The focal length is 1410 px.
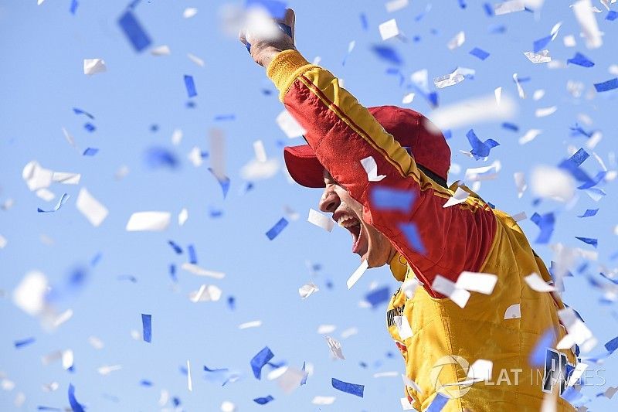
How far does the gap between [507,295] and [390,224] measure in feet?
2.57

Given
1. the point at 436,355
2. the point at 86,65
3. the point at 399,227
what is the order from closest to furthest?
the point at 399,227, the point at 436,355, the point at 86,65

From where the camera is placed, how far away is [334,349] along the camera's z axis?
235 inches

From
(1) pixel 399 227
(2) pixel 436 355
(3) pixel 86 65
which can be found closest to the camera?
(1) pixel 399 227

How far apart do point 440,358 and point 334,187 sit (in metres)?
1.38

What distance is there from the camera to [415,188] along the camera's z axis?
3965 mm

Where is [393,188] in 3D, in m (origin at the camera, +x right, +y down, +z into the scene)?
(0.23, -0.05, 3.89)

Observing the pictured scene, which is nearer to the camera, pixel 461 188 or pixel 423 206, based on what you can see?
pixel 423 206

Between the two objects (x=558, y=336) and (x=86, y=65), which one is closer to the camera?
(x=558, y=336)

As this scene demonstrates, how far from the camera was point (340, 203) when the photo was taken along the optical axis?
233 inches

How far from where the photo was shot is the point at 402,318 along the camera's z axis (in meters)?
5.12

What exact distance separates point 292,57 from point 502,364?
4.00ft

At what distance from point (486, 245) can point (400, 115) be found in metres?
0.93

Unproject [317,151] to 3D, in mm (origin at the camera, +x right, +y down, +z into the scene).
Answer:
(25, -156, 4008)

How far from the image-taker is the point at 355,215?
5988 millimetres

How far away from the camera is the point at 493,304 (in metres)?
4.48

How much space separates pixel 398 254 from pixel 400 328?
0.73 m

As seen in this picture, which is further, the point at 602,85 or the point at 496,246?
the point at 602,85

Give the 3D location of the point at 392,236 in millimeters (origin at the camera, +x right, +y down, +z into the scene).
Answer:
(237, 86, 4023)

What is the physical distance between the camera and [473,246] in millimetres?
4285

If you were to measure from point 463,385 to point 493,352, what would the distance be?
14 centimetres

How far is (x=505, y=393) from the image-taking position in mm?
4469

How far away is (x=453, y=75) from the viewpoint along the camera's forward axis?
6.07 metres
